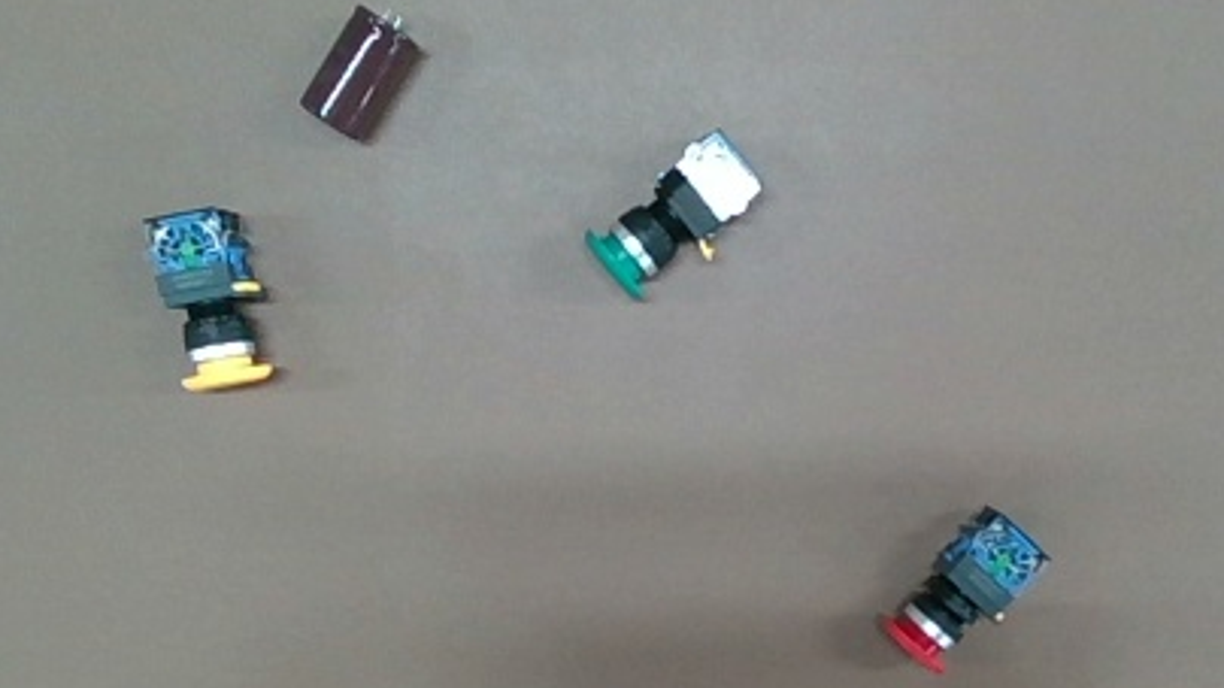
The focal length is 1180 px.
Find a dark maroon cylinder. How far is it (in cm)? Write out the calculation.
Pixel: (371, 62)
Edges: (330, 126), (397, 17)
Size in the image = sqrt((397 - 330)**2 + (126 - 17)**2) = 128 px
Physical size ~ 5.5 cm
Distance from the camera = focal length * physical size / size in the image = 1180 * 5.5 / 128 = 50.7 cm
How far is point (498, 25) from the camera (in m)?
0.527
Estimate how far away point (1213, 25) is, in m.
0.535
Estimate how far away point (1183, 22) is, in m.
0.535
